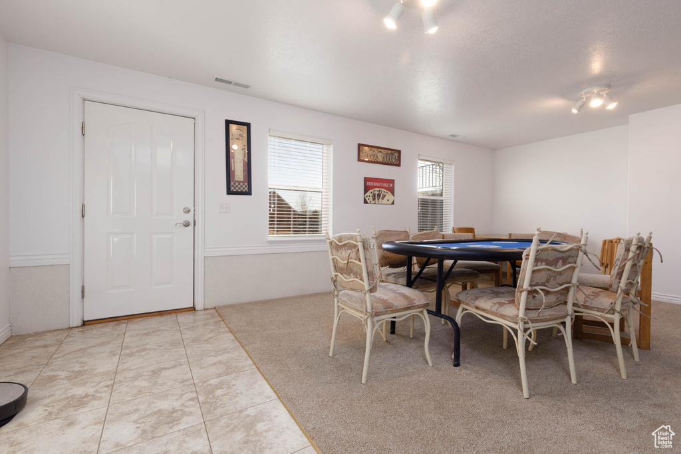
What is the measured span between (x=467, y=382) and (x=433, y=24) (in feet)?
7.39

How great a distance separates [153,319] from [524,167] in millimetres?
6351

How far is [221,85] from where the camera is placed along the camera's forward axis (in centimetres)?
329

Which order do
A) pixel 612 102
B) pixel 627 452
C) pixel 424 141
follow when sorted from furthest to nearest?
pixel 424 141, pixel 612 102, pixel 627 452

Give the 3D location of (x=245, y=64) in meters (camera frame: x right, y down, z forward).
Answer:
(-0.90, -1.55, 2.81)

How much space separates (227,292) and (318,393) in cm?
218

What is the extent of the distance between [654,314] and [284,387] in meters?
4.01

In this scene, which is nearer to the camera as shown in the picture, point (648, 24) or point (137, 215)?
point (648, 24)

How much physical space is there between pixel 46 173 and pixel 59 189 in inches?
6.1

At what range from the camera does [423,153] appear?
16.9 ft

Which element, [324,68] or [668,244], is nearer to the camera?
[324,68]

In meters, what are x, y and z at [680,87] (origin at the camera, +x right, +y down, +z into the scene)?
(3.65, -1.50, 3.18)

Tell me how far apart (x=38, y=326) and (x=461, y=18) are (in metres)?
4.30

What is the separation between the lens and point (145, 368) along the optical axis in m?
1.97

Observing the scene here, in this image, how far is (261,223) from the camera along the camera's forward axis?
368 cm

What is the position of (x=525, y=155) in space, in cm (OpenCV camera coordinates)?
(351, -135, 563)

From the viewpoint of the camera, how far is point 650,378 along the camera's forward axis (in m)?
1.84

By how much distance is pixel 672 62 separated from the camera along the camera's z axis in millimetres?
2682

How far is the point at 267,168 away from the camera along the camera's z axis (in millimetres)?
3709

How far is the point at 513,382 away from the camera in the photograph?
5.83 feet

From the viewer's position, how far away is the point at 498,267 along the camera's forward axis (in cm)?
339

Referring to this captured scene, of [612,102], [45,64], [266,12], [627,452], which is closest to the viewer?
[627,452]

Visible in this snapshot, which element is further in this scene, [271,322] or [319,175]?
[319,175]
